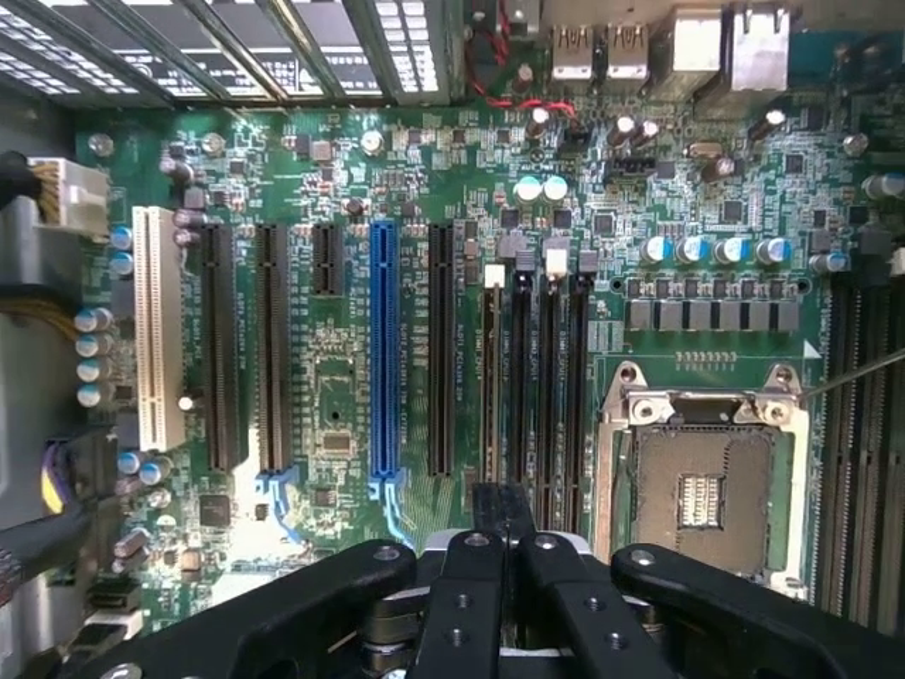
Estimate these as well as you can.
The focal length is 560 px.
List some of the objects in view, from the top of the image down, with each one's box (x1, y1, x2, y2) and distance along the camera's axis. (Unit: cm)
1. green motherboard: [78, 93, 864, 629], 19.8 cm
2. silver capacitor: [607, 116, 636, 147], 18.5 cm
3. white PCI slot: [133, 207, 187, 451], 18.9 cm
4. blue PCIe slot: [370, 221, 400, 481], 19.7 cm
5. black RAM slot: [311, 224, 345, 296], 19.5 cm
6. black PCIe slot: [255, 225, 293, 472], 19.4 cm
7. black PCIe slot: [428, 225, 457, 475], 19.2 cm
8. black PCIe slot: [201, 225, 240, 471], 19.8 cm
9. silver capacitor: [755, 238, 790, 266], 19.0 cm
10. black PCIe slot: [508, 272, 533, 482], 19.9 cm
11. black PCIe slot: [563, 274, 592, 533], 19.9 cm
12. black PCIe slot: [817, 276, 861, 615], 19.6 cm
13. black PCIe slot: [535, 279, 561, 530], 19.6 cm
14. black PCIe slot: [481, 287, 502, 482], 20.1 cm
15. black PCIe slot: [847, 287, 889, 625], 19.8 cm
16. silver capacitor: [113, 528, 150, 559], 20.7 cm
17. silver capacitor: [110, 547, 150, 574], 20.7 cm

